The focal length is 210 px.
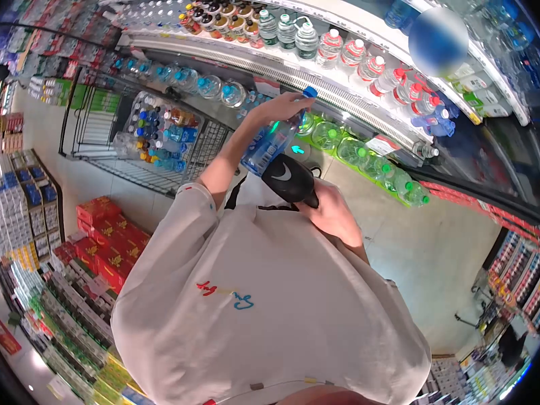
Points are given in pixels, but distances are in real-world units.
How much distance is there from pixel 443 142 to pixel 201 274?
1306 mm

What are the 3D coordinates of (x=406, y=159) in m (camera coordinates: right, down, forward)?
(0.839, -0.249, 1.047)

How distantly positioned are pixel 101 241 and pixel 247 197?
61.61 inches

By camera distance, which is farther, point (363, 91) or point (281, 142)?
point (363, 91)

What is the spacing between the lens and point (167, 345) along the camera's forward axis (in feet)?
0.476

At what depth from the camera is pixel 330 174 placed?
140.7cm

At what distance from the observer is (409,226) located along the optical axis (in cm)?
137.2

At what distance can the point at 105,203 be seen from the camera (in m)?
1.580

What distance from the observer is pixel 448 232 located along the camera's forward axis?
124.5 cm

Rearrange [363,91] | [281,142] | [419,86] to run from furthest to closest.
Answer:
[363,91], [419,86], [281,142]

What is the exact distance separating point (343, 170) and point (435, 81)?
934 millimetres

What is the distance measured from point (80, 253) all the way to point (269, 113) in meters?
1.826

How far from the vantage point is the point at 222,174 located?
0.374 meters

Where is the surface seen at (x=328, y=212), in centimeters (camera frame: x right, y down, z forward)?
(10.3, 1.8, 35.7)

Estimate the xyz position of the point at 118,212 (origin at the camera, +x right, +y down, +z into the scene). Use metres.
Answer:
(-1.423, 0.114, 1.574)

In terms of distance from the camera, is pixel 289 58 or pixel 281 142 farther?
pixel 289 58

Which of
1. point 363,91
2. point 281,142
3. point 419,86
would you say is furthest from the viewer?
point 363,91

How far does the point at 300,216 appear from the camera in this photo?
0.415 meters

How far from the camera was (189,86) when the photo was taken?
119.3cm

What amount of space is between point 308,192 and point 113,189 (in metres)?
2.106

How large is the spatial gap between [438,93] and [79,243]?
2582 mm

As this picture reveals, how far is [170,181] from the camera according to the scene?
34.24 inches

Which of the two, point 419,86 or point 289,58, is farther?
point 289,58
